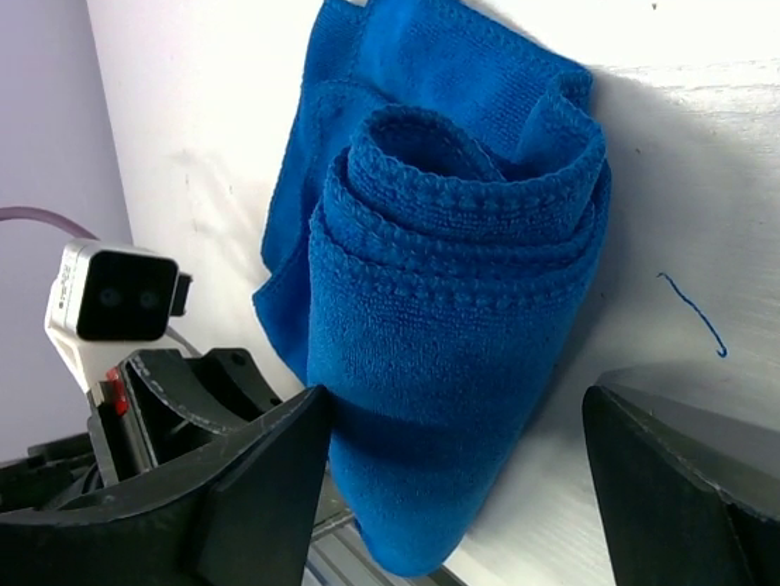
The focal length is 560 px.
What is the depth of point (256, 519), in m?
0.10
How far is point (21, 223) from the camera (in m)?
0.57
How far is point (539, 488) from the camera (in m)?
0.18
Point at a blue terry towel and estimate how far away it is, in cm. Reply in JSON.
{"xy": [437, 226], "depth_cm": 9.6}
